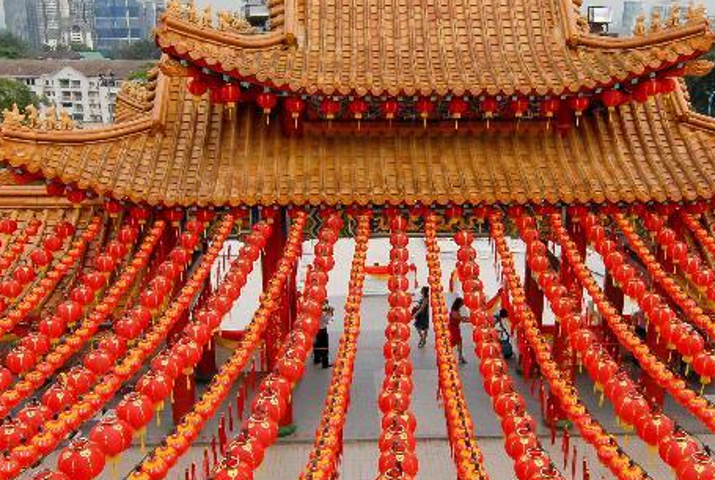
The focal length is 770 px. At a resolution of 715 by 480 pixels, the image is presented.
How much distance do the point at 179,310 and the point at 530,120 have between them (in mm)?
5821

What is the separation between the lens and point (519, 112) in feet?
36.0

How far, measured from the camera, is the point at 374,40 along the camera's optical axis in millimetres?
11586

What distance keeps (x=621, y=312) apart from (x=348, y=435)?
509 cm

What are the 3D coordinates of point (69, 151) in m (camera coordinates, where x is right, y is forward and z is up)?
(-3.96, 10.73, 1.22)

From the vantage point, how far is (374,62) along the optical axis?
11.2 meters

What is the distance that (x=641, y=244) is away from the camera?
405 inches

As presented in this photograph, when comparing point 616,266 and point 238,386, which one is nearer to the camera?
point 616,266

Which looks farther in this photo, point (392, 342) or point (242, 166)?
point (242, 166)

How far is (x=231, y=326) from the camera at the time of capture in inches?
707

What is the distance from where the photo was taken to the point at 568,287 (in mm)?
11870

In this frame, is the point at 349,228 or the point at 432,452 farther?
the point at 349,228

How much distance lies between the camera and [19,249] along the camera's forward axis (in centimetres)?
1133

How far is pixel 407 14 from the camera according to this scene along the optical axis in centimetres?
1196

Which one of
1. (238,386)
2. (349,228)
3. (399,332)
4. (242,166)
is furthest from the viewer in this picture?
(349,228)

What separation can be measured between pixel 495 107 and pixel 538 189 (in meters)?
1.42

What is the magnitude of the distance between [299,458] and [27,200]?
5732 millimetres

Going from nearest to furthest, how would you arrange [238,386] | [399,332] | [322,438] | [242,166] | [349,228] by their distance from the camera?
[322,438] → [399,332] → [242,166] → [238,386] → [349,228]

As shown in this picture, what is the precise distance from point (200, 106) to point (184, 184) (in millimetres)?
1848

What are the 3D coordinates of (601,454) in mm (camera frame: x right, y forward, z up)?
(2532, 7848, -2214)

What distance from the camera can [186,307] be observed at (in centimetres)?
989

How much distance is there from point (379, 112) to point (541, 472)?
19.2ft

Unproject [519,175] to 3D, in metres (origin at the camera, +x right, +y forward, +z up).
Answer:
(2.32, 10.84, 0.92)
